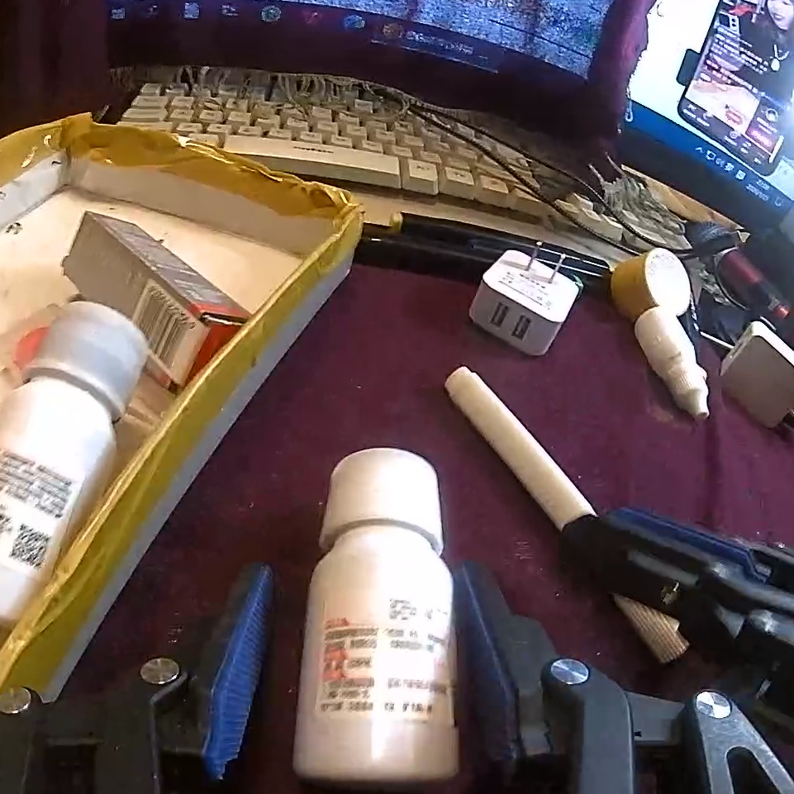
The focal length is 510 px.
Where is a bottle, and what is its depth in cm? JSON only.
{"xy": [378, 630], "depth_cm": 8.9}
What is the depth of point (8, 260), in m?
0.184
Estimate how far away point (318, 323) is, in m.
0.198
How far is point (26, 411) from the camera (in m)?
0.095
